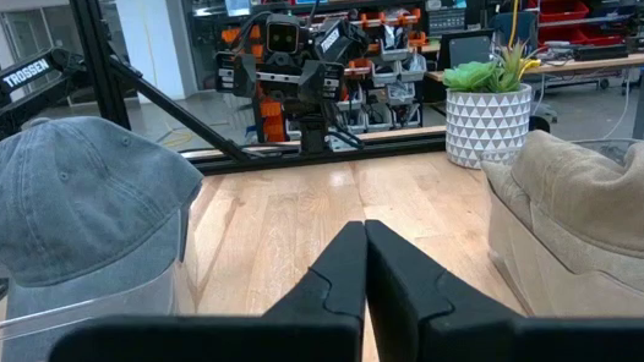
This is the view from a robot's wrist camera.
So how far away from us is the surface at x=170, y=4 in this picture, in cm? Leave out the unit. 465.6
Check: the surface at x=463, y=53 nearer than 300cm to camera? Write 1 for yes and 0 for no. 1
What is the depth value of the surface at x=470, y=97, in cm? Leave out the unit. 60.5
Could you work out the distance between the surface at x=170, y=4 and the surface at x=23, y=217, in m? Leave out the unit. 5.144
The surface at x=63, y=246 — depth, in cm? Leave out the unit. 28.2
